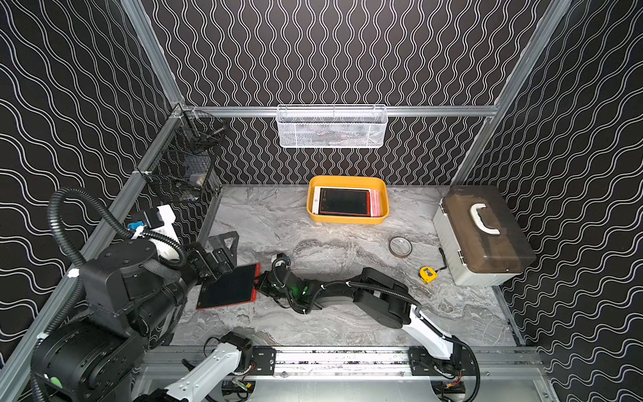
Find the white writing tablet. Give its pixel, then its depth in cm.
(317, 190), 118.0 cm
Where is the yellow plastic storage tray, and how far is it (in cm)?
(380, 184), 115.2 cm
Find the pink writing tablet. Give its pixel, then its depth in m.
(375, 205), 1.125 m
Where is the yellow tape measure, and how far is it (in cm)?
(428, 275), 91.5 cm
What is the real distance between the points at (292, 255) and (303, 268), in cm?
7.2
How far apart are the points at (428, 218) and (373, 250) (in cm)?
31.1
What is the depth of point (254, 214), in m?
1.12
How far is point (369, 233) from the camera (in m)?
1.05
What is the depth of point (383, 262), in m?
0.98
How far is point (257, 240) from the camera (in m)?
1.03
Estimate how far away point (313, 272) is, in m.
0.94
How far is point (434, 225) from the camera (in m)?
1.07
